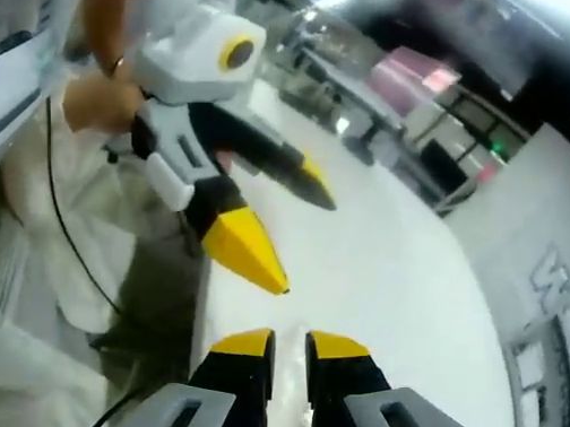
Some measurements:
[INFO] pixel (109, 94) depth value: 12.3 cm
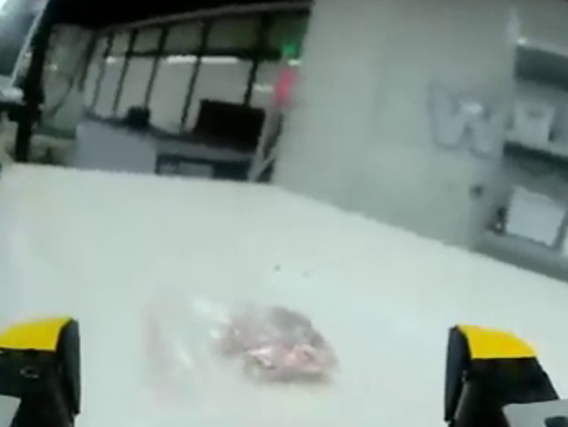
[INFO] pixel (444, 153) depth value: 240.2 cm
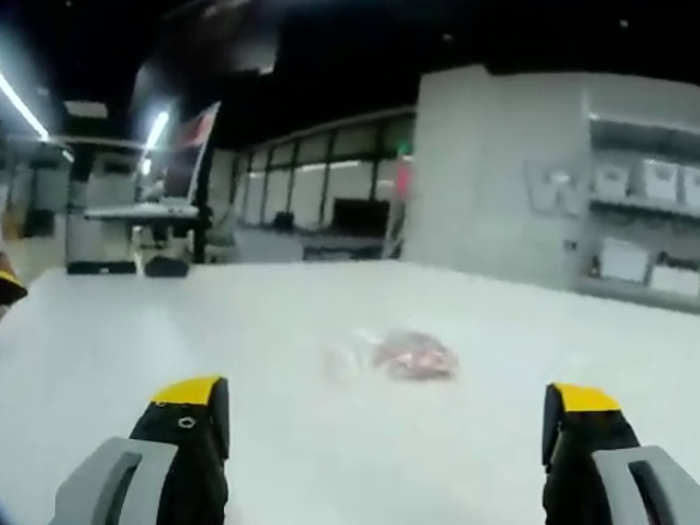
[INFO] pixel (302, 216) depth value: 471.6 cm
